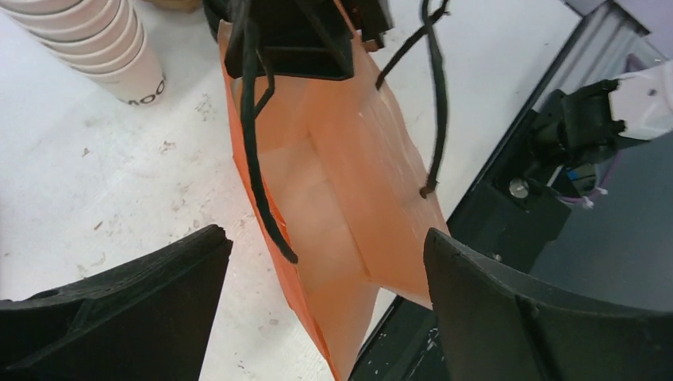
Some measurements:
Q: Between the spot at pixel (146,331) and the spot at pixel (492,120), which is nearer the lens?
[a] the spot at pixel (492,120) [b] the spot at pixel (146,331)
A: [b] the spot at pixel (146,331)
Q: Looking at this photo, what's the depth of the spot at pixel (412,67)?
[a] 0.506 metres [b] 1.106 metres [c] 5.287 metres [d] 2.418 metres
A: [a] 0.506 metres
Q: Along the viewing direction, how far away is the spot at pixel (83,171)?
[a] 0.273 metres [b] 0.413 metres [c] 0.627 metres
A: [b] 0.413 metres
Q: Can you tell if the spot at pixel (161,364) is closer to the camera than the spot at pixel (30,130)?
[a] No [b] Yes
A: [b] Yes
Q: Determine whether the spot at pixel (508,167) is located at a distance greater than 0.2 metres from the camera.
[a] Yes [b] No
A: [a] Yes
Q: How far is the spot at pixel (83,171) located from the spot at pixel (412,67)?
[a] 0.458 metres [b] 0.988 metres
A: [a] 0.458 metres
